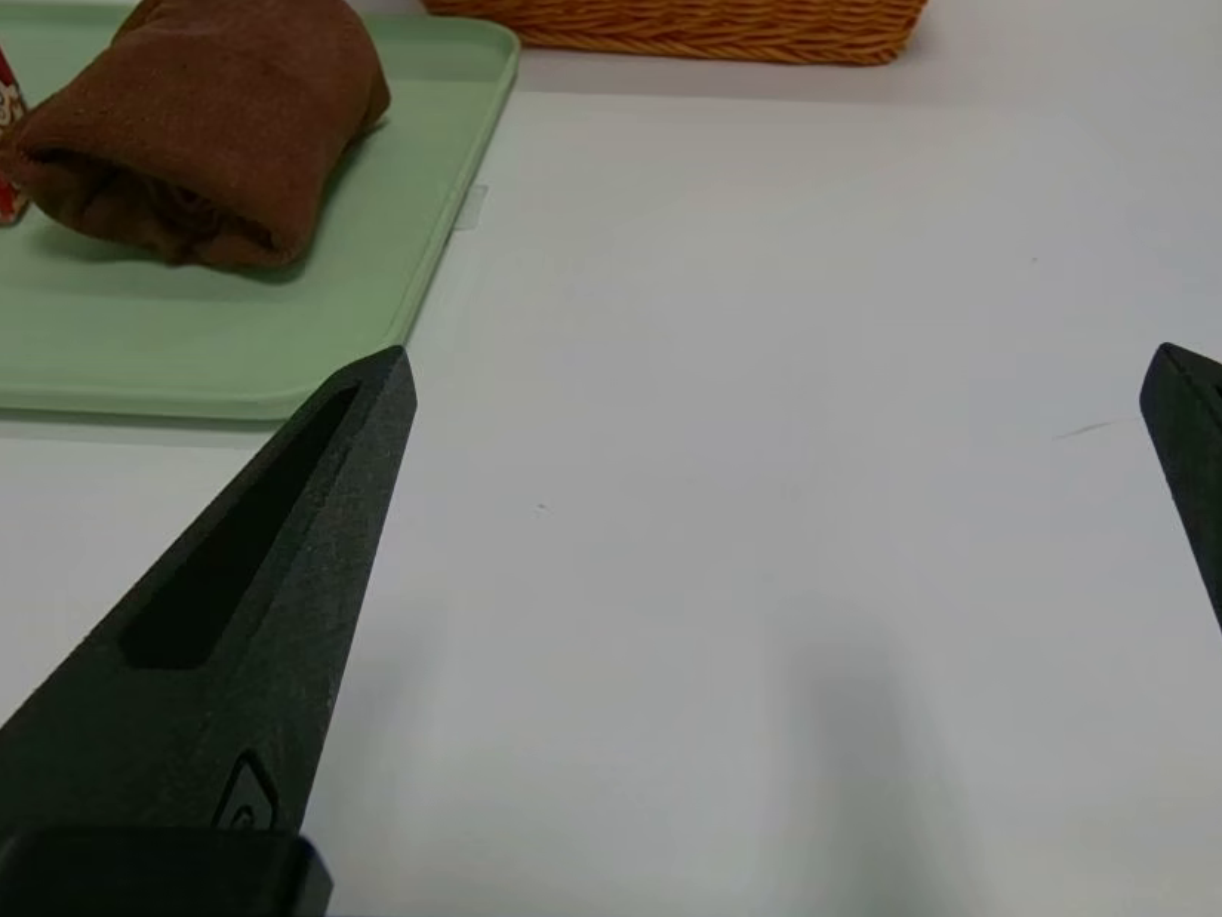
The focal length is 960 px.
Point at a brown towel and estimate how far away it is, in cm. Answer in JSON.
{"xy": [174, 154], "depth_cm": 27.4}
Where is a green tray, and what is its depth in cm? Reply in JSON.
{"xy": [15, 317], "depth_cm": 28.8}
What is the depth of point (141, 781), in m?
0.061
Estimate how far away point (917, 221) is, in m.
0.351
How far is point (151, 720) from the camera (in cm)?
6.6
